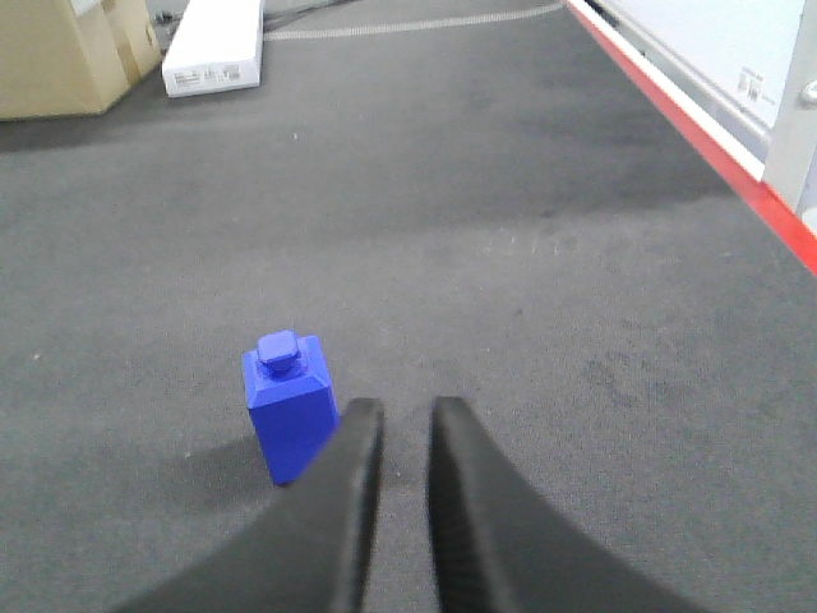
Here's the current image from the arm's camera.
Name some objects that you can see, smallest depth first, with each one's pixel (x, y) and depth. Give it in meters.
- blue block: [290, 400], 0.339 m
- cardboard box: [58, 56], 0.866 m
- white power strip: [217, 45], 0.994 m

